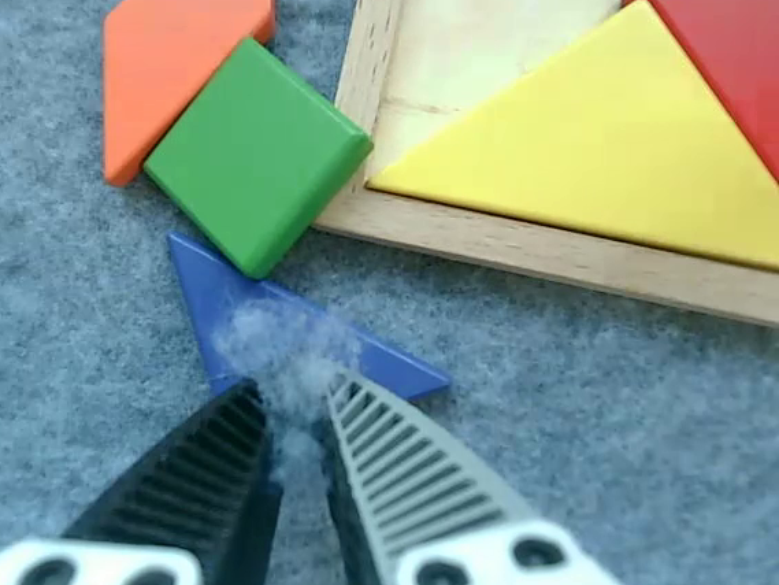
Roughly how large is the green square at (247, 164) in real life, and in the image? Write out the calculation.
Actual size ~ 3.5 cm
Edge pixels: (197, 224), (313, 89)
Size in pixels = sqrt((313 - 197)**2 + (224 - 89)**2) = 178 px
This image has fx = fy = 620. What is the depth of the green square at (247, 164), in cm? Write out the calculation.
Depth = focal length * actual size / size in pixels = 620 * 3.5 / 178 = 12.2 cm
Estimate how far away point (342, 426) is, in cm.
10.3
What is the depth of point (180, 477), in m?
0.091
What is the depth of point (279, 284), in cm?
12.5
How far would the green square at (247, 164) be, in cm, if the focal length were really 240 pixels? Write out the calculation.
Depth = focal length * actual size / size in pixels = 240 * 3.5 / 178 = 4.7 cm
